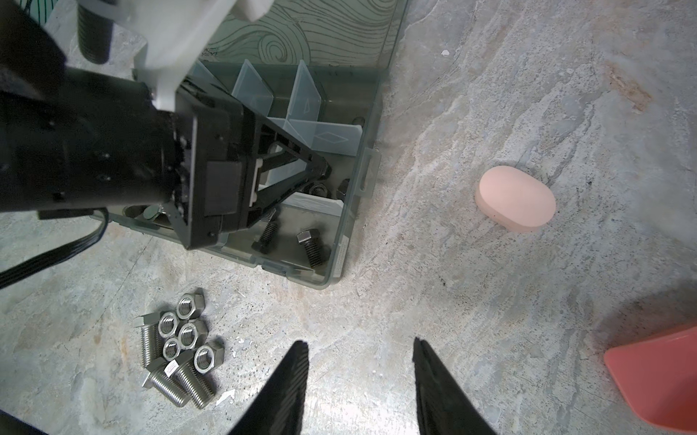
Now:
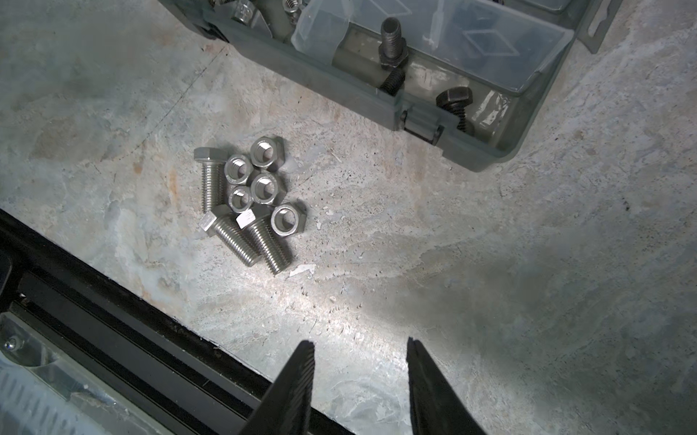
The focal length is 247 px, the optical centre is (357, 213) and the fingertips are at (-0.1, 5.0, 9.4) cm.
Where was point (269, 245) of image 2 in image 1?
[193, 384]
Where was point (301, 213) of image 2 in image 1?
[218, 348]
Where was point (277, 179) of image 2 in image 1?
[197, 325]
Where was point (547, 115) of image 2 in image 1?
[377, 227]
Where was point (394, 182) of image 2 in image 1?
[284, 303]
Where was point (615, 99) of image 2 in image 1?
[417, 206]
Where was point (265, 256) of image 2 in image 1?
[191, 394]
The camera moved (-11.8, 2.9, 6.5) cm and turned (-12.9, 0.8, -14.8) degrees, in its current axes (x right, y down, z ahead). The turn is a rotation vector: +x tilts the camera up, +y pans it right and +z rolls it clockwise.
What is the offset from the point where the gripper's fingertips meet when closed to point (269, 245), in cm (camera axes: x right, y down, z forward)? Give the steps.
Match in image 1: (193, 384)
Lens distortion: small
Corrected for the turn = (193, 384) rotated by (12.9, -0.8, 14.8) degrees = (176, 272)
Parallax in x = 176 - 269 = -93 px
Pixels from centre = 176 - 357 = -181 px
Depth = (focal length × move right - pixels from centre × move ahead) / parallax = (247 × (-11.8) - (-181) × 6.5) / (-93) = (-2914.6 - (-1176.5)) / (-93) = -1738.1 / (-93) = 18.7 cm
Right of the camera = (x - centre x) × depth / focal length = (269 - 357) × 18.7 / 247 = -6.7 cm
Down from the camera = (y - centre y) × depth / focal length = (245 - 213) × 18.7 / 247 = 2.4 cm
Offset = (right, down, depth) - fingertips = (-6.7, 2.4, 18.7) - (-0.1, 5.0, 9.4) = (-6.6, -2.6, 9.3) cm
Would the fingertips close on that exact spot? no
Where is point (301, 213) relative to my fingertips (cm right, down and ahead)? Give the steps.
Match in image 1: (218, 348)
Lens distortion: small
Corrected for the turn = (218, 348) rotated by (12.9, -0.8, 14.8) degrees = (203, 248)
Parallax in x = 203 - 301 = -98 px
Pixels from centre = 203 - 357 = -154 px
Depth = (focal length × move right - pixels from centre × move ahead) / parallax = (247 × (-11.8) - (-154) × 6.5) / (-98) = (-2914.6 - (-1001)) / (-98) = -1913.6 / (-98) = 19.5 cm
Right of the camera = (x - centre x) × depth / focal length = (301 - 357) × 19.5 / 247 = -4.4 cm
Down from the camera = (y - centre y) × depth / focal length = (213 - 213) × 19.5 / 247 = 0.0 cm
Offset = (right, down, depth) - fingertips = (-4.4, 0.0, 19.5) - (-0.1, 5.0, 9.4) = (-4.3, -5.0, 10.1) cm
Would the fingertips close on that exact spot? no
